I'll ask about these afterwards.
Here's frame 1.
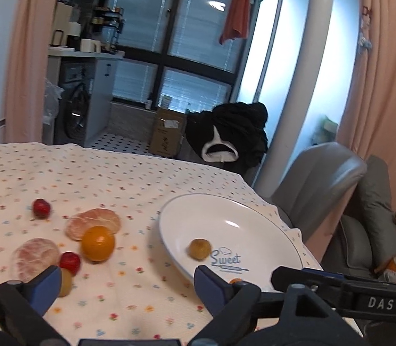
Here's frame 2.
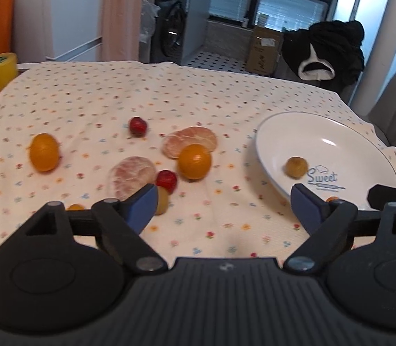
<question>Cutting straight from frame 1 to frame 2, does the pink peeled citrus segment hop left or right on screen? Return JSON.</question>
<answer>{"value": "right"}</answer>
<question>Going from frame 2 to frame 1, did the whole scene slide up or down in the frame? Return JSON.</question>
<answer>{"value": "down"}</answer>
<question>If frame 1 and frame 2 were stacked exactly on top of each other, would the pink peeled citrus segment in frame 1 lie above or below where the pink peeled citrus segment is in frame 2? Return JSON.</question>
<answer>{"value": "below"}</answer>
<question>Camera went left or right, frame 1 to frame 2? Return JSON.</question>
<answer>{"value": "left"}</answer>
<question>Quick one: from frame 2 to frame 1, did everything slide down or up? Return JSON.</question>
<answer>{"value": "down"}</answer>
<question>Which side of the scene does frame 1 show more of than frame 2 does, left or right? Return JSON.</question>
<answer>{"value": "right"}</answer>
